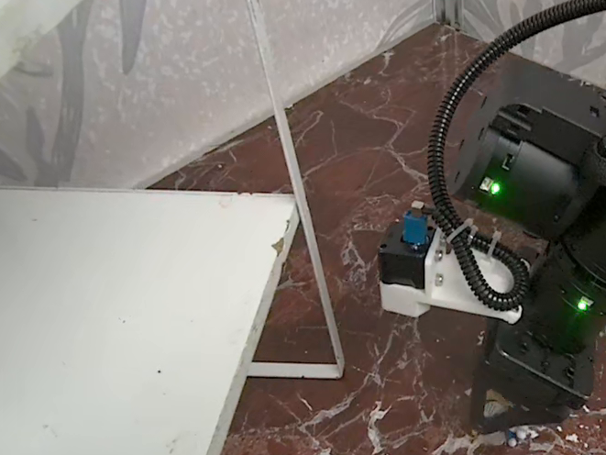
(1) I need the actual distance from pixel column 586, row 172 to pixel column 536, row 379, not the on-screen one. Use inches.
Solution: 4.7 in
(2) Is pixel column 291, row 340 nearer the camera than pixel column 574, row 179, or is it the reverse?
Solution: pixel column 574, row 179
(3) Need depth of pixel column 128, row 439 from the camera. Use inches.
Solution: 11.7 in
